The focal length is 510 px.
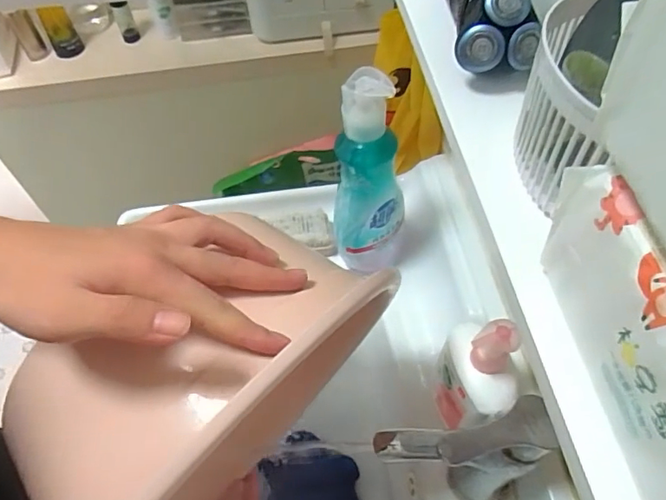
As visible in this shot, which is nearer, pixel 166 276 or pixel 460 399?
pixel 166 276

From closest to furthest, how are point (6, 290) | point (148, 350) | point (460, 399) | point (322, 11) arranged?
point (6, 290) → point (148, 350) → point (460, 399) → point (322, 11)

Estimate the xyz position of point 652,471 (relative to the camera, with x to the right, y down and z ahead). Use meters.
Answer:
(0.121, 0.084, 0.196)

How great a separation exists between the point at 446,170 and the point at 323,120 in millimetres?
372

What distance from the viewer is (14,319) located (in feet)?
0.822

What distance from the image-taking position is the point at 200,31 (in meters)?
0.912

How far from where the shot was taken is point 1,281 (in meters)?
0.250

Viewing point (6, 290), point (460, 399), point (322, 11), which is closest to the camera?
point (6, 290)

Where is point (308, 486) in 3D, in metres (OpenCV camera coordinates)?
(-0.030, 0.288, 0.620)

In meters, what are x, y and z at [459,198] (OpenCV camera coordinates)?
(0.165, -0.068, 0.669)

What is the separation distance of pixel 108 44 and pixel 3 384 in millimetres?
1078

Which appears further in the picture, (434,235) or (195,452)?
(434,235)

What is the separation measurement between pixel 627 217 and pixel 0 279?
0.937 feet

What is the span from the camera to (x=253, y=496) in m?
0.550

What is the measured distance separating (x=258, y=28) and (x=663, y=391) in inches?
35.89

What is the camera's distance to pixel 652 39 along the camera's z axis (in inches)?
6.30

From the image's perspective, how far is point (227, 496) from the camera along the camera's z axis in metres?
0.531

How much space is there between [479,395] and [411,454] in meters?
0.089

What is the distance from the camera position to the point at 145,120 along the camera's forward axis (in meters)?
0.956

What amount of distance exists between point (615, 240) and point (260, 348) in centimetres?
18.6

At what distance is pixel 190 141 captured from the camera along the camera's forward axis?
1007mm

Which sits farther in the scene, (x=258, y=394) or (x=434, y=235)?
(x=434, y=235)

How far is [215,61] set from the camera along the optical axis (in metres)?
0.889
